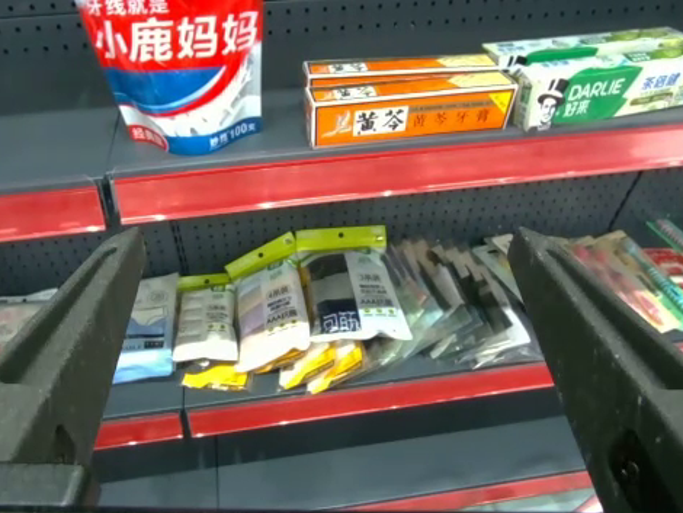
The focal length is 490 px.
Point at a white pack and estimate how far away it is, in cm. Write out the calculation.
Location: (207, 340)
Endpoints: (179, 317), (233, 317)
Apparent span = 233 - 179 = 54 px
True span: about 8.6 cm
Depth = focal length * true span / apparent span = 490 * 8.6 / 54 = 78.0 cm
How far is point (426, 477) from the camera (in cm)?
101.5
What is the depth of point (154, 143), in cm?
44.9
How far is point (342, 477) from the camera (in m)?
1.015
